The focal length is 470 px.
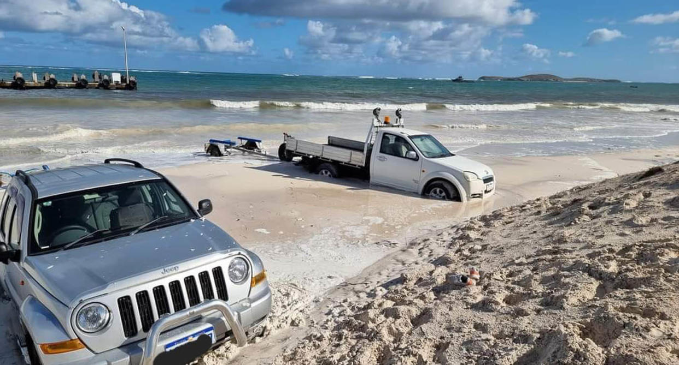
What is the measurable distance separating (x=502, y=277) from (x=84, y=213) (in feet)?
14.2

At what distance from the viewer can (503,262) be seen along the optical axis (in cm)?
559

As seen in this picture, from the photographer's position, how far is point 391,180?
11.5m

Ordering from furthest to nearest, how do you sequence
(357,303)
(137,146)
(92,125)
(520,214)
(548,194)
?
1. (92,125)
2. (137,146)
3. (548,194)
4. (520,214)
5. (357,303)

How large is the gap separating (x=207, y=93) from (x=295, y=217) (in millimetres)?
44464

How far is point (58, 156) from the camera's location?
15484mm

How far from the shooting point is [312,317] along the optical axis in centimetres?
506

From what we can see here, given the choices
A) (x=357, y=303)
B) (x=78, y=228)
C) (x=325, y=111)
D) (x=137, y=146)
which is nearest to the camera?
(x=78, y=228)

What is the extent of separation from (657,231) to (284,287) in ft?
14.2

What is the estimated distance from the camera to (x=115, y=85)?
54.4 m

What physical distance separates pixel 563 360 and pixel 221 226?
647 centimetres

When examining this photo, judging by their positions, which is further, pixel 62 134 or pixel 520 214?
pixel 62 134

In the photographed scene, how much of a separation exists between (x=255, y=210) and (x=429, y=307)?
225 inches

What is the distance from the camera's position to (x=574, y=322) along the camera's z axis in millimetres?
3594

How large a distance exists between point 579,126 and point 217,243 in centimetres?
2945

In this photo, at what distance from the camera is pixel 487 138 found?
2264 centimetres

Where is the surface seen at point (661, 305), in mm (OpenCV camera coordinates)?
(2463, 940, 3564)

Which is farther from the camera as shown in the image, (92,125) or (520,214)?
(92,125)

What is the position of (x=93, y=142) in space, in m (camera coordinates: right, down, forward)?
(-9.89, -1.63, 18.78)

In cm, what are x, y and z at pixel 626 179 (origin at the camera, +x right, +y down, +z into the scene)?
(528, -6, 858)

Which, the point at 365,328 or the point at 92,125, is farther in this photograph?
the point at 92,125

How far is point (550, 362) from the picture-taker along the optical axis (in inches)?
126

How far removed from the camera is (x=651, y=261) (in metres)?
4.39
